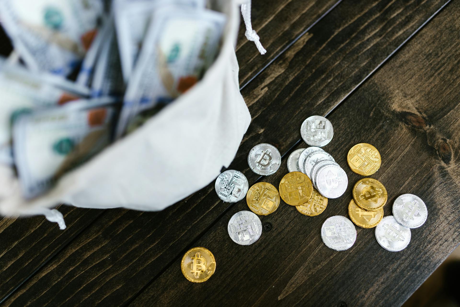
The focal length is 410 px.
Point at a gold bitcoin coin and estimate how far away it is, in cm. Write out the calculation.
Location: (198, 264)
Endpoints: (189, 280), (207, 249)
Apparent size = √((207 - 189)² + (280 - 249)²) = 36 px
Real size ≈ 3.9 cm
Depth = focal length × real size / apparent size = 410 × 3.9 / 36 = 44.4 cm
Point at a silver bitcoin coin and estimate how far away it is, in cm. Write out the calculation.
Location: (392, 234)
Endpoints: (379, 222), (406, 246)
Apparent size = √((406 - 379)² + (246 - 222)²) = 36 px
Real size ≈ 4.1 cm
Depth = focal length × real size / apparent size = 410 × 4.1 / 36 = 46.7 cm
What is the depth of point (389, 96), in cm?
48.7
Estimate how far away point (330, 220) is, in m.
0.456
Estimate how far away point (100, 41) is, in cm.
33.6
